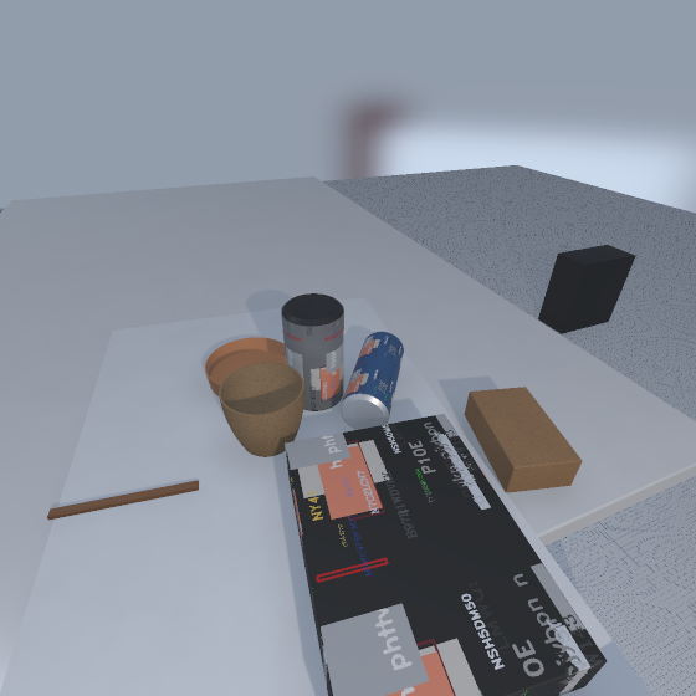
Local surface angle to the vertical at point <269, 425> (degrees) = 4
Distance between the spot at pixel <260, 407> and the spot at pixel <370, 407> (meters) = 0.126
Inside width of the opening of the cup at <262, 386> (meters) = 0.078
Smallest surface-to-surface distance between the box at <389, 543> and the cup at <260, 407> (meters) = 0.015
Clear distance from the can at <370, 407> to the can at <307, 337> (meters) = 0.008
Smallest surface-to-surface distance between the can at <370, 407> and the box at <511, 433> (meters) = 0.081
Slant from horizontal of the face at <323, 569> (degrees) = 0
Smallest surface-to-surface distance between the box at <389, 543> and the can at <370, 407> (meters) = 0.020
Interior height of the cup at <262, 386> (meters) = 0.067
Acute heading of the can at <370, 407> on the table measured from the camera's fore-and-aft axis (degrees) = 13
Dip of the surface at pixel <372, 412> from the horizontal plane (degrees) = 89
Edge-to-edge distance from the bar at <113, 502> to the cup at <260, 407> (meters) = 0.051
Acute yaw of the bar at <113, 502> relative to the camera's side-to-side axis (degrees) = 15
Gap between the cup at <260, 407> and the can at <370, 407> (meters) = 0.040
